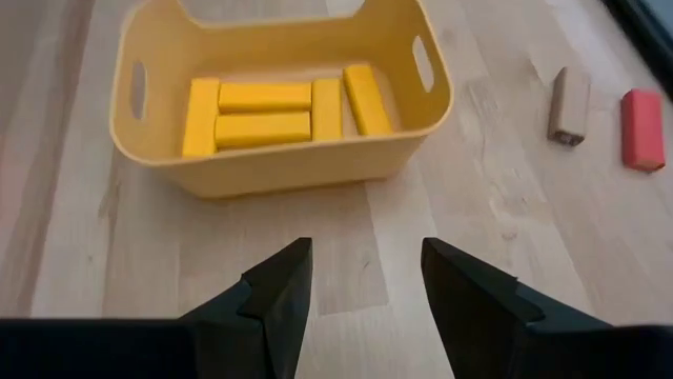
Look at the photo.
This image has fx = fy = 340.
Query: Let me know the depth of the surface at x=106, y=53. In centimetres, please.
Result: approx. 31.0 cm
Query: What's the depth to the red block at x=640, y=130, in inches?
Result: approx. 10.9 in
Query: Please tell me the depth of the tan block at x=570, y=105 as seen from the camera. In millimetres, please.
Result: approx. 286 mm
